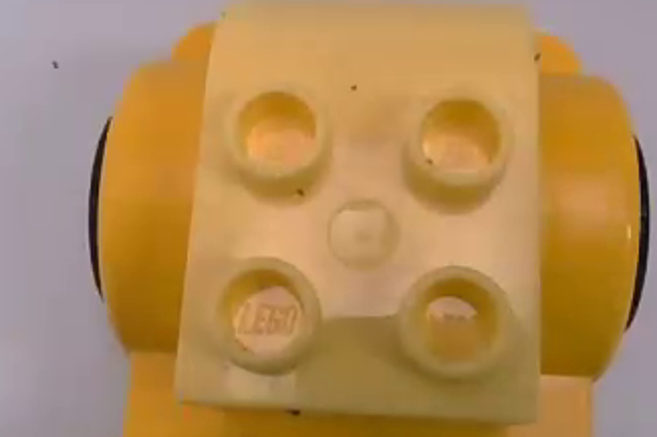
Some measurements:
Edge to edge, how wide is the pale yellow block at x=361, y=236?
approximately 3.1 cm

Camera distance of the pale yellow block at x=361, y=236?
approximately 7.0 cm

